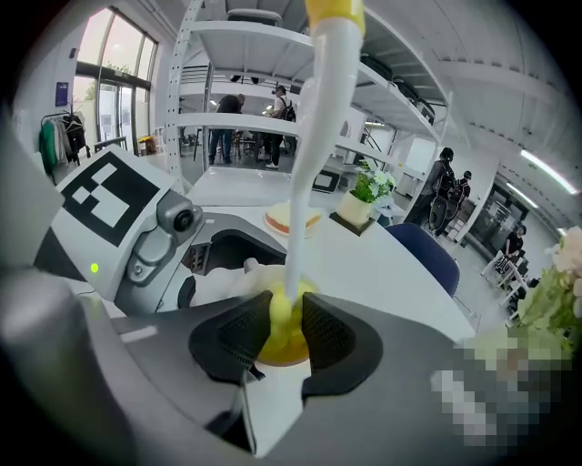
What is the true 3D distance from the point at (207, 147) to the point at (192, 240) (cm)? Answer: 117.1 centimeters
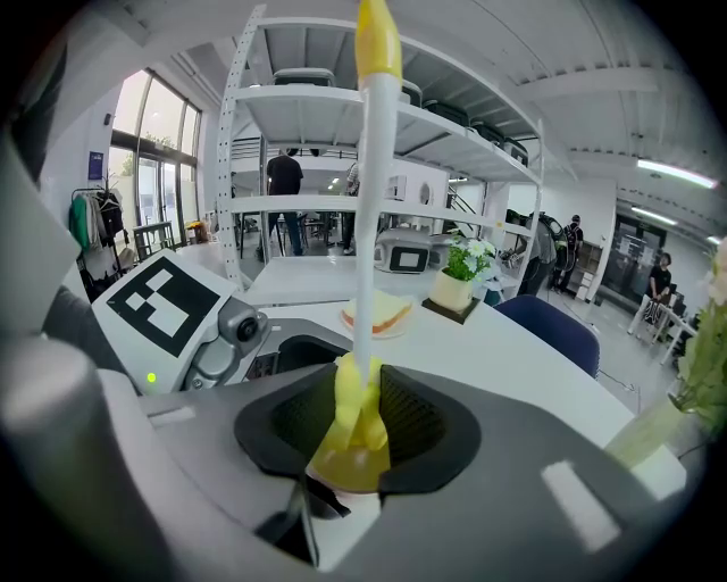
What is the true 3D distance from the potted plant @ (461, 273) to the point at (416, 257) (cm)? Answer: 63.6 centimeters
